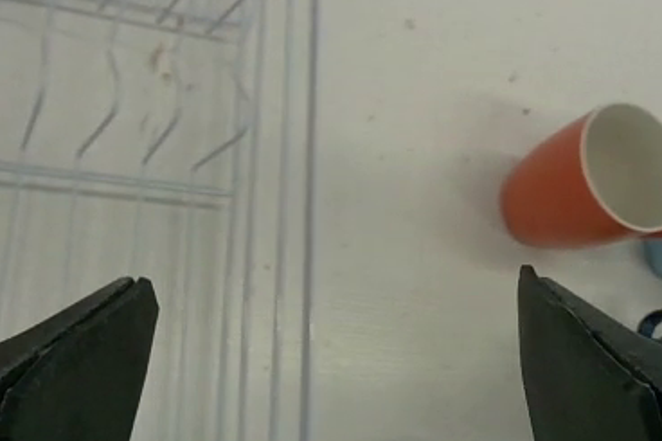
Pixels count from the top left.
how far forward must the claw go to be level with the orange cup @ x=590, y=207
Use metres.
0.190 metres

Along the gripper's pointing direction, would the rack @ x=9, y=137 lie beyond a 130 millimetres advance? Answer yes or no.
yes

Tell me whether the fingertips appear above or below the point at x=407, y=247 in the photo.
below

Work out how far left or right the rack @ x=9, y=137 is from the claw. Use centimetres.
left 18.3 centimetres

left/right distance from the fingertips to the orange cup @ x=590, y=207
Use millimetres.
right 138 millimetres

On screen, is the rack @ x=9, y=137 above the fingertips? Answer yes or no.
yes

